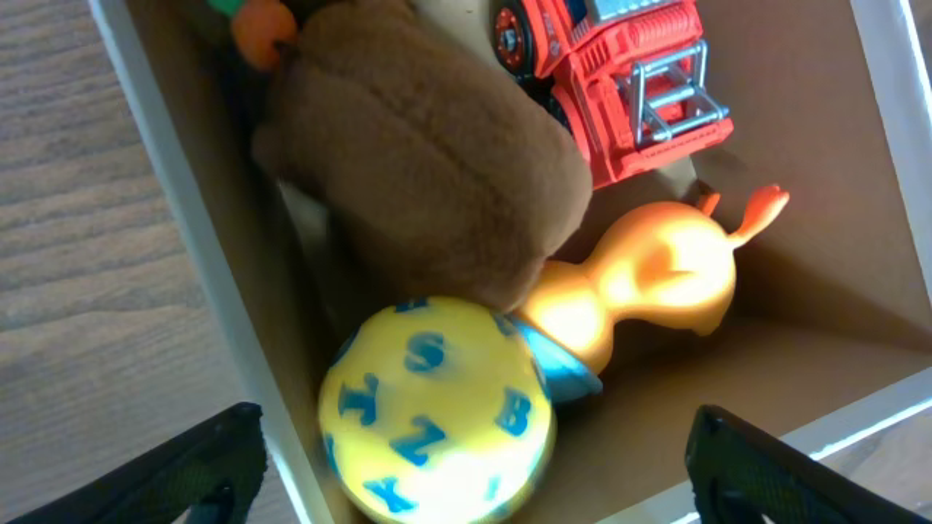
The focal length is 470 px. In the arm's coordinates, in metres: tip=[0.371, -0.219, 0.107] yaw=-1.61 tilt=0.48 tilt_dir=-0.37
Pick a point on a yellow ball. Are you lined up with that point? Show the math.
Yellow ball: at (439, 424)
Going straight down, the gripper lands at: (451, 398)
Gap right in the picture: about -0.003 m
Gap up in the picture: about -0.006 m
Picture right, in the arm's axes = (cos(yaw), sin(yaw)) = (cos(-1.61), sin(-1.61)) = (-0.039, -0.999)
Picture up, in the arm's axes = (-sin(yaw), cos(yaw)) = (0.999, -0.039)
Move = gap right * picture right + gap up * picture up = -0.003 * (-0.039, -0.999) + (-0.006) * (0.999, -0.039) = (-0.006, 0.003) m
New position = tip + move = (0.371, -0.219) + (-0.006, 0.003) = (0.365, -0.216) m
Distance to move = sqrt((-0.006)^2 + 0.003^2) = 0.007 m
Lined up (within 0.02 m)? 0.007 < 0.02, so yes
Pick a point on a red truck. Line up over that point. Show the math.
Red truck: at (619, 50)
Going straight down, the gripper lands at: (451, 398)
Gap right in the picture: about 0.055 m
Gap up in the picture: about 0.101 m
Picture right, in the arm's axes = (cos(yaw), sin(yaw)) = (cos(-1.61), sin(-1.61)) = (-0.039, -0.999)
Picture up, in the arm's axes = (-sin(yaw), cos(yaw)) = (0.999, -0.039)
Move = gap right * picture right + gap up * picture up = 0.055 * (-0.039, -0.999) + 0.101 * (0.999, -0.039) = (0.099, -0.059) m
New position = tip + move = (0.371, -0.219) + (0.099, -0.059) = (0.470, -0.278) m
Distance to move = sqrt(0.099^2 + (-0.059)^2) = 0.115 m
Lined up before moving (within 0.02 m)? 0.115 >= 0.02, so no
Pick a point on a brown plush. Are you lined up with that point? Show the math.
Brown plush: at (402, 133)
Going straight down, the gripper lands at: (451, 398)
Gap right in the picture: about -0.013 m
Gap up in the picture: about 0.068 m
Picture right, in the arm's axes = (cos(yaw), sin(yaw)) = (cos(-1.61), sin(-1.61)) = (-0.039, -0.999)
Picture up, in the arm's axes = (-sin(yaw), cos(yaw)) = (0.999, -0.039)
Move = gap right * picture right + gap up * picture up = -0.013 * (-0.039, -0.999) + 0.068 * (0.999, -0.039) = (0.068, 0.010) m
New position = tip + move = (0.371, -0.219) + (0.068, 0.010) = (0.439, -0.209) m
Distance to move = sqrt(0.068^2 + 0.010^2) = 0.069 m
Lined up (within 0.02 m)? 0.069 >= 0.02, so no
